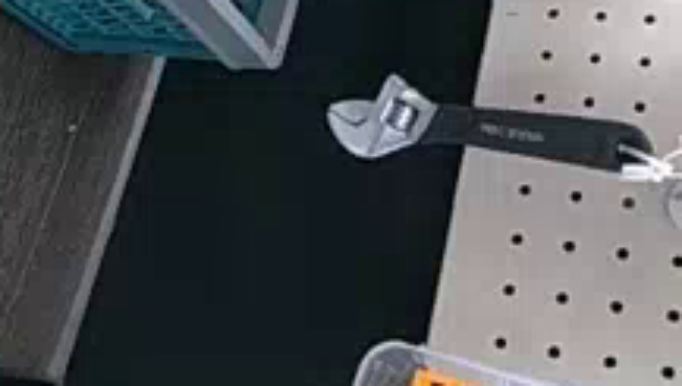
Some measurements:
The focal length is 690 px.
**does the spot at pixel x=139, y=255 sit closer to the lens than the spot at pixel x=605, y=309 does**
no

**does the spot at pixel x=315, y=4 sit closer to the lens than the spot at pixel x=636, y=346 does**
no

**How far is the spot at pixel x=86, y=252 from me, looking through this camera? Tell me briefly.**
The depth is 52.4 centimeters.

